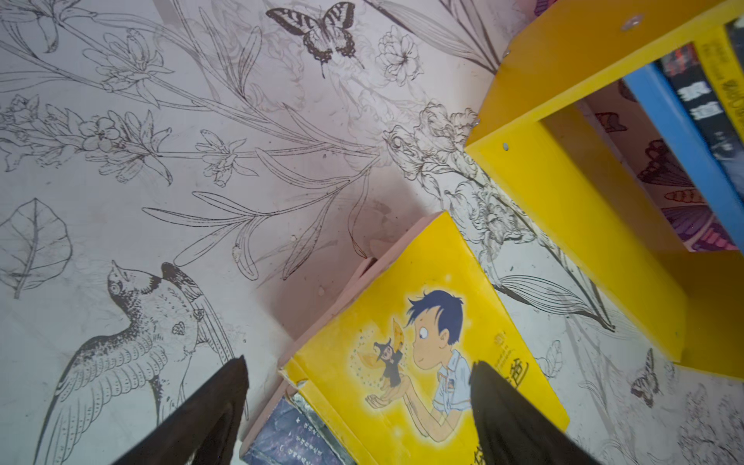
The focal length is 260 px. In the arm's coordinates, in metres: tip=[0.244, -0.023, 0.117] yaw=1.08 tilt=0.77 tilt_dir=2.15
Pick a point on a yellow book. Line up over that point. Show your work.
Yellow book: pixel (378, 365)
Spot straight below the gripper: (308, 343)
Error right in the image ≈ 0.045 m
Error up in the image ≈ -0.017 m
Image right, in the arm's axes = (cos(yaw), sin(yaw)) = (cos(1.08), sin(1.08)) = (0.471, 0.882)
Image up, in the arm's axes = (-sin(yaw), cos(yaw)) = (-0.882, 0.471)
Move = error right × image right + error up × image up = 0.045 × (0.471, 0.882) + (-0.017) × (-0.882, 0.471) = (0.036, 0.032) m
Target = tip + move = (0.244, -0.023) + (0.036, 0.032) = (0.280, 0.009) m
Length of the move = √(0.036² + 0.032²) = 0.048 m
Lined up before moving (within 0.02 m)? 0.048 ≥ 0.02, so no
